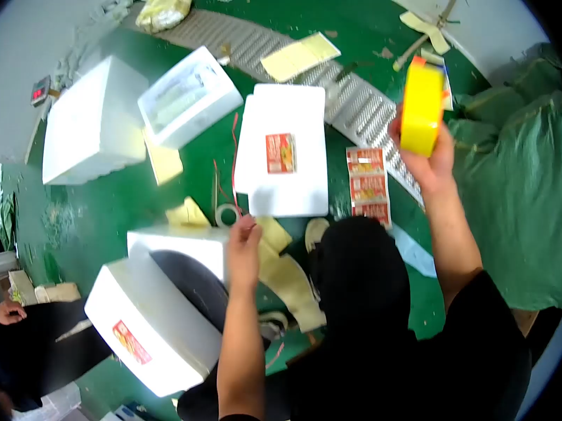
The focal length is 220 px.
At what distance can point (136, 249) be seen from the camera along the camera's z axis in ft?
1.743

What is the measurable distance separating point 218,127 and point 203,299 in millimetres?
621

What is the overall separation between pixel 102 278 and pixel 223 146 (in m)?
0.618

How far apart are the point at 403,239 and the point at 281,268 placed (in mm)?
484

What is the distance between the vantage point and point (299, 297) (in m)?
0.736

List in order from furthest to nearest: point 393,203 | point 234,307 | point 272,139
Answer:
point 393,203 > point 272,139 > point 234,307

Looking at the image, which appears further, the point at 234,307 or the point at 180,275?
the point at 180,275

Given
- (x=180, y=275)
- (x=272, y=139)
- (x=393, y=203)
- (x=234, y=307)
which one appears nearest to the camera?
(x=234, y=307)

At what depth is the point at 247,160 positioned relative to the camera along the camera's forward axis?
0.689 meters

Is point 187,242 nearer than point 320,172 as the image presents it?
Yes

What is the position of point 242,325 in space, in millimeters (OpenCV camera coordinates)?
(-66, 206, 341)

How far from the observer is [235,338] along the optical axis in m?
0.328

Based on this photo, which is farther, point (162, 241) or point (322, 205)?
point (322, 205)

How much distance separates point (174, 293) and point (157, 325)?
107mm

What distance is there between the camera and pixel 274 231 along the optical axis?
2.523ft

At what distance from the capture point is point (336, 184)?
2.450ft

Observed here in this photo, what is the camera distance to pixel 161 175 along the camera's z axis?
80.5 cm

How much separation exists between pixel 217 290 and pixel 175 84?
0.714 metres

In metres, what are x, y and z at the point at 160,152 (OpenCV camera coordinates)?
(-0.500, -0.245, 0.784)

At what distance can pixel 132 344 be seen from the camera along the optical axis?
362 mm

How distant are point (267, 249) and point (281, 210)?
14.7 cm

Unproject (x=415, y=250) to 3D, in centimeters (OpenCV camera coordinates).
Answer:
(53.6, 15.8, 72.4)

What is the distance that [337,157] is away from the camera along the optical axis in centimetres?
73.4
